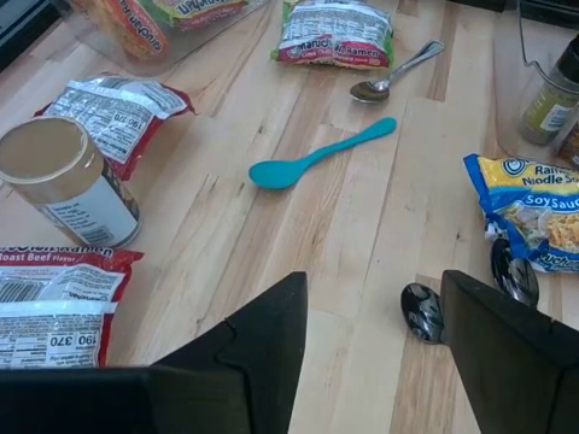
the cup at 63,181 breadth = 60 millimetres
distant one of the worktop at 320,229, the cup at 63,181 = the worktop
